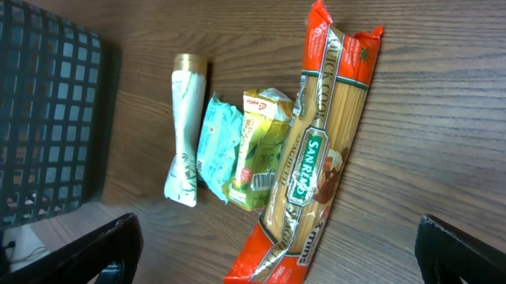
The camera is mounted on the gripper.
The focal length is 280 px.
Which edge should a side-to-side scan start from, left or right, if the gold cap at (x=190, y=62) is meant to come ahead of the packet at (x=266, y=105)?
Left.
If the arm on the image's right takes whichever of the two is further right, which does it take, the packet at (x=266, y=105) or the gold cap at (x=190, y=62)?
The packet.
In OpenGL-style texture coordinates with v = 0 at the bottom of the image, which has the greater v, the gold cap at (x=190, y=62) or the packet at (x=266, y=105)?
The gold cap.
